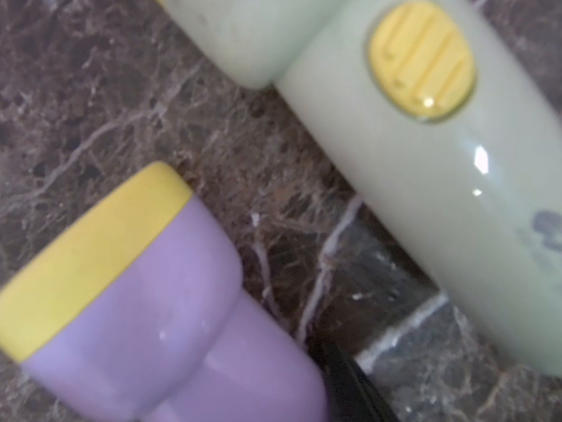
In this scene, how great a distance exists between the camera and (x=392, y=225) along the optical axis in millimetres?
73

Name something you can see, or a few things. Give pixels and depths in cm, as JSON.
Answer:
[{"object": "lilac plastic flashlight", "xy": [151, 317], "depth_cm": 6.0}, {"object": "pale green flashlight", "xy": [396, 120], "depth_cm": 5.7}]

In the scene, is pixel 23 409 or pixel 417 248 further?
pixel 23 409

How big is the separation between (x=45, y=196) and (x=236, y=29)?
2.88 inches

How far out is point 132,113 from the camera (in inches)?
3.22

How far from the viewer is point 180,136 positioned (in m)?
0.084

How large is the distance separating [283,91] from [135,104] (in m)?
0.044

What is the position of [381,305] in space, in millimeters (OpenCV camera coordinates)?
(29, 26, 100)

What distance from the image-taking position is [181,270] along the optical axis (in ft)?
0.206

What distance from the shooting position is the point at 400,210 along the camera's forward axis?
0.067m

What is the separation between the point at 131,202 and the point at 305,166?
0.151 feet

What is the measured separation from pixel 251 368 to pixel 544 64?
103mm

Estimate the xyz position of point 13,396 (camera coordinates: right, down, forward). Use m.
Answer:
(-0.088, 0.056, 0.102)

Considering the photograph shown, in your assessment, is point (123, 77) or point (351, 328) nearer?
point (123, 77)

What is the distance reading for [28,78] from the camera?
0.078 m

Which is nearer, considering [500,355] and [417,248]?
[417,248]

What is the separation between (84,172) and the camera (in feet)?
0.278

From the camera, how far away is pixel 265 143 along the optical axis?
0.086 metres
